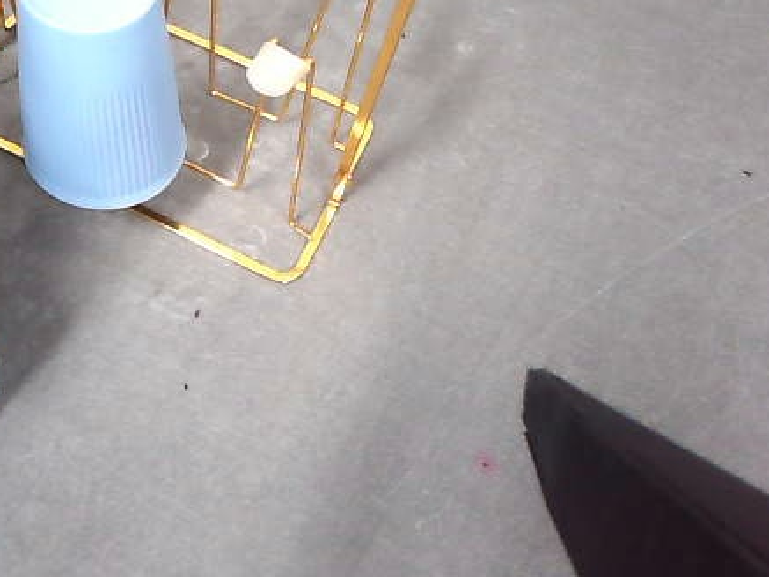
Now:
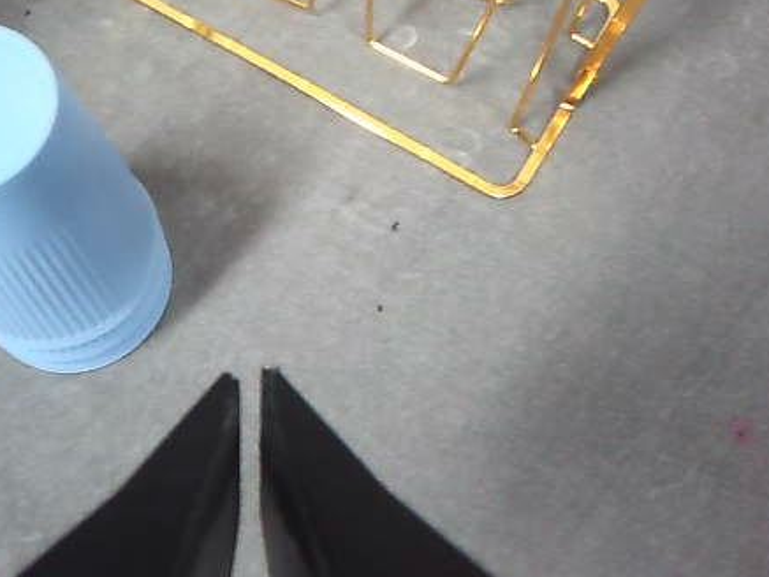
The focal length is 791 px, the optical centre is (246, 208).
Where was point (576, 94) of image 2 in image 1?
[337, 191]
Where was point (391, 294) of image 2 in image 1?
[195, 373]
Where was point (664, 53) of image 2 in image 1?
[408, 155]
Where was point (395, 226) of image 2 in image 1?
[196, 313]
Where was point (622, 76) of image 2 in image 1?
[376, 175]
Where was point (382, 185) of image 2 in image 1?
[185, 278]
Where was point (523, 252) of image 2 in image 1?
[304, 327]
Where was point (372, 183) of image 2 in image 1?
[175, 278]
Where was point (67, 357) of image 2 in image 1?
out of view
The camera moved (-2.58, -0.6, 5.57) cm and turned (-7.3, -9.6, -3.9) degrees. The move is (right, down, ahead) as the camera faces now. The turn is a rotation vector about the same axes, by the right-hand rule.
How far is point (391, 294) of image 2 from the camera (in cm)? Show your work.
Match in image 1: (195, 373)
Lens distortion: small
Without the rotation = (195, 373) rotated by (7.3, 9.6, 3.9) degrees = (320, 271)
Shift in x = 320 - 391 = -71 px
Pixels from centre = 320 - 246 = 74 px
Depth = (focal length * move right - pixels from centre * move ahead) / shift = (791 * (-2.58) - 74 * 5.57) / (-71) = (-2040.78 - 412.18) / (-71) = -2452.96 / (-71) = 34.5 cm
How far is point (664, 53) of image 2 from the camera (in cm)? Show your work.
Match in image 1: (408, 155)
Lens distortion: small
Without the rotation = (408, 155) rotated by (7.3, 9.6, 3.9) degrees = (564, 63)
Shift in x = 564 - 664 = -100 px
Pixels from centre = 564 - 246 = 318 px
Depth = (focal length * move right - pixels from centre * move ahead) / shift = (791 * (-2.58) - 318 * 5.57) / (-100) = (-2040.78 - 1771.26) / (-100) = -3812.04 / (-100) = 38.1 cm
